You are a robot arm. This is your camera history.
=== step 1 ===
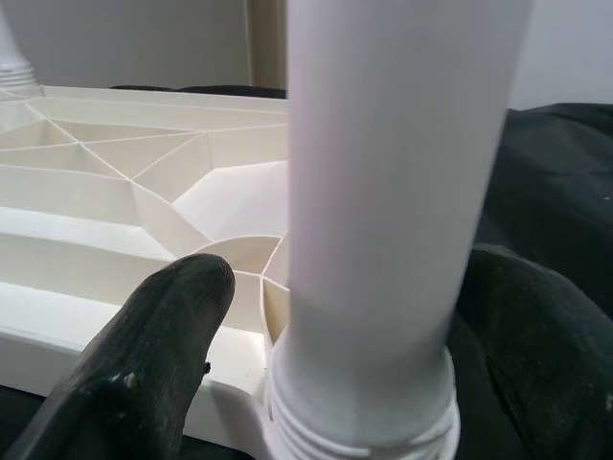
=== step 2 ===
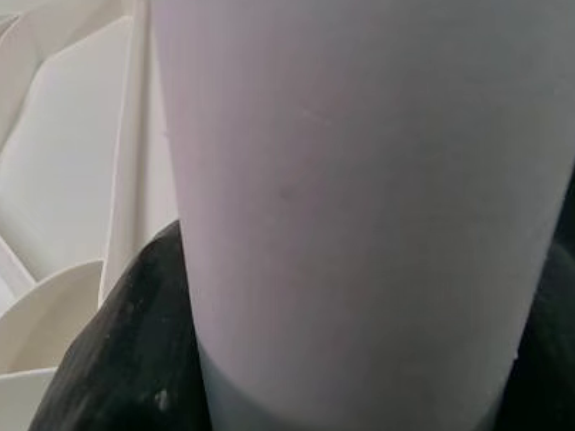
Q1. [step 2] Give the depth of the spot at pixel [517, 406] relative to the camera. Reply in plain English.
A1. The z-distance from the camera to the spot at pixel [517, 406] is 62 mm.

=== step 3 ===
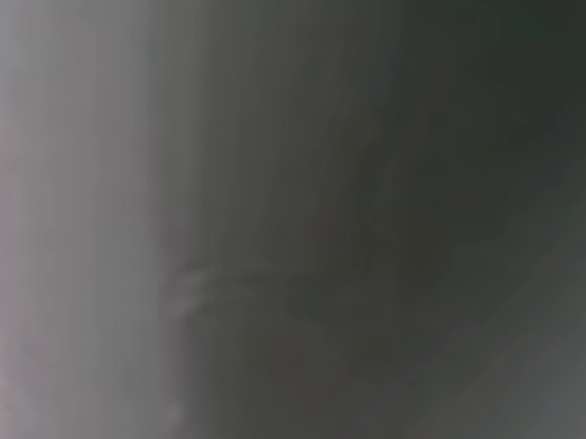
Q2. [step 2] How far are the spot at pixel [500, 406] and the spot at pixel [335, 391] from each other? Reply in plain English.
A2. The distance from the spot at pixel [500, 406] to the spot at pixel [335, 391] is 20 mm.

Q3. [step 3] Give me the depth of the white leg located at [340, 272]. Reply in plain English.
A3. Seen from the camera, the white leg located at [340, 272] lies at a depth of 53 mm.

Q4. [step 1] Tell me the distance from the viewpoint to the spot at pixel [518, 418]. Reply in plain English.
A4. From where the picture was taken, the spot at pixel [518, 418] is about 68 mm away.

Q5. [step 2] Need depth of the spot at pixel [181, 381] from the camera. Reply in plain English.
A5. The range from the camera to the spot at pixel [181, 381] is 60 mm.

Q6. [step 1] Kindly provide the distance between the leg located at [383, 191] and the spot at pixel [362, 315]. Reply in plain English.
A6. In the real scene, the leg located at [383, 191] and the spot at pixel [362, 315] are separated by 24 mm, point to point.

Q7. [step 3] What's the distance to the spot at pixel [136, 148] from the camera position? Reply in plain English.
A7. The spot at pixel [136, 148] is at a depth of 52 mm.

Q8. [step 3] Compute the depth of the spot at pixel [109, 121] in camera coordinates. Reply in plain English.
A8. The distance between the lens and the spot at pixel [109, 121] is 52 mm.

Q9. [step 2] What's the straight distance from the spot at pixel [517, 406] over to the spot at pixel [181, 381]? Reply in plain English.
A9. Between the spot at pixel [517, 406] and the spot at pixel [181, 381], the distance is 35 mm.

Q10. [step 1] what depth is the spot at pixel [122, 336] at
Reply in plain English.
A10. The camera sees the spot at pixel [122, 336] at a depth of 61 mm.

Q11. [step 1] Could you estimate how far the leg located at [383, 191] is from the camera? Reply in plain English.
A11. The range from the camera to the leg located at [383, 191] is 63 mm.

